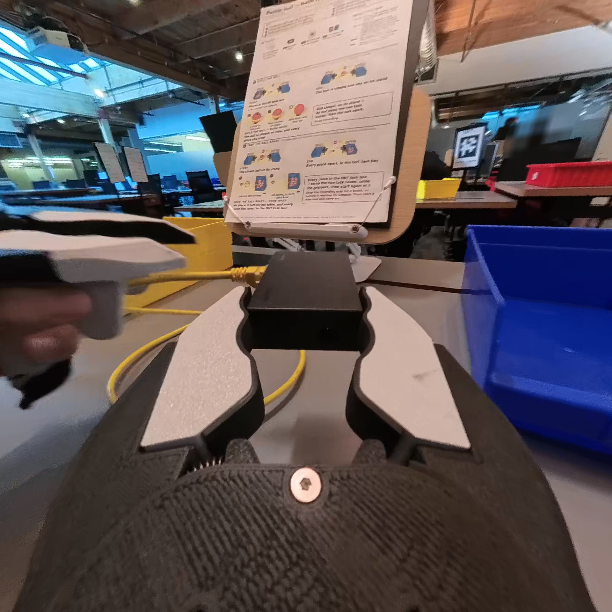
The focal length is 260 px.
**Estimate how far from the lens pixel (183, 375) is.**
3.1 in

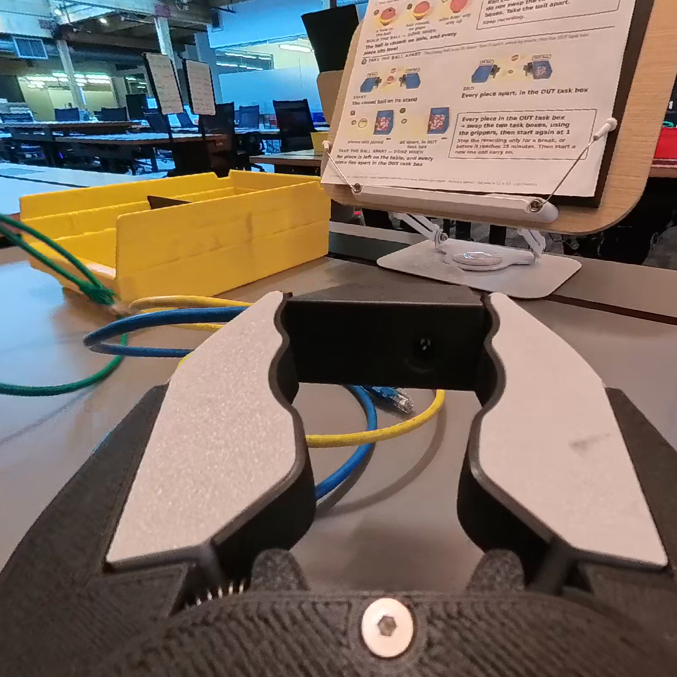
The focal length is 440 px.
**Estimate how far from the lens pixel (1, 328) is.**
17.8 in

